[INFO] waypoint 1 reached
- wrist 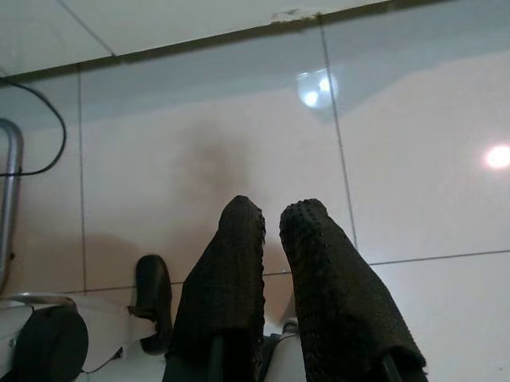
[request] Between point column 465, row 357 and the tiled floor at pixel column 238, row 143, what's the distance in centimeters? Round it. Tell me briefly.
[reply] Best guess: 58cm.
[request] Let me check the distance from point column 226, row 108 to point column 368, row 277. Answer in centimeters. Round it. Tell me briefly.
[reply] It's about 66cm.
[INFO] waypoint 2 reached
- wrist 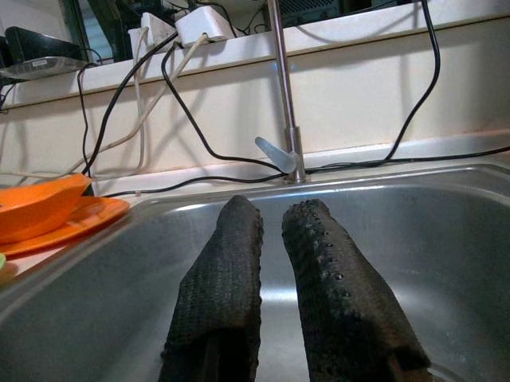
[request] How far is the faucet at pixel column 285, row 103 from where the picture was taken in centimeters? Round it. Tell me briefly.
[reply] Around 47cm.
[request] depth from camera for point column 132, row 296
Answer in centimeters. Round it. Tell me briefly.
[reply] Close to 41cm.
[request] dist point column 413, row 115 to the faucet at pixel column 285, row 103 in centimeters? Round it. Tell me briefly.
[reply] Approximately 19cm.
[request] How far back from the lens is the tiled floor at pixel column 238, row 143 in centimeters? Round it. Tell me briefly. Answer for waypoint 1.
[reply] Approximately 67cm.
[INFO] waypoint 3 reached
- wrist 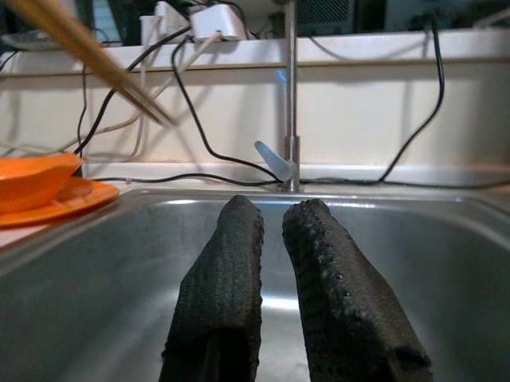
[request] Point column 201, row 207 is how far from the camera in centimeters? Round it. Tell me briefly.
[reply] 48cm from the camera.
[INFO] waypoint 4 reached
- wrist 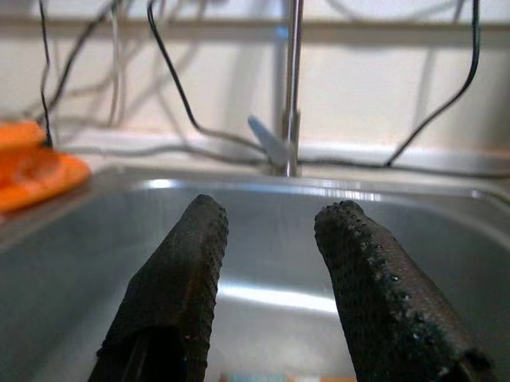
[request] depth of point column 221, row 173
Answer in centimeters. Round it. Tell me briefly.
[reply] Point column 221, row 173 sits about 44cm away.
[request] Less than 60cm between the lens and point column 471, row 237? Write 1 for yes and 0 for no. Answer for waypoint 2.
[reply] 1
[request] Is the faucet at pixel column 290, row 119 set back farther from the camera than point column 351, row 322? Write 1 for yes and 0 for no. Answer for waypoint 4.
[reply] 1
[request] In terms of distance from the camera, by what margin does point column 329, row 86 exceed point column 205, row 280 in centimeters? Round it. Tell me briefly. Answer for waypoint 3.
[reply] It's 44cm deeper.
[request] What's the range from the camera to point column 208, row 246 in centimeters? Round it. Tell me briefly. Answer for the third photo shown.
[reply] The depth is 7cm.
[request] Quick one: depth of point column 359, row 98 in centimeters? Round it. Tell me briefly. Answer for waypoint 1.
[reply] Looks like 65cm.
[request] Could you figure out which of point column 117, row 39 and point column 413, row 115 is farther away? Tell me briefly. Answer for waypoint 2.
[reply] That would be point column 117, row 39.
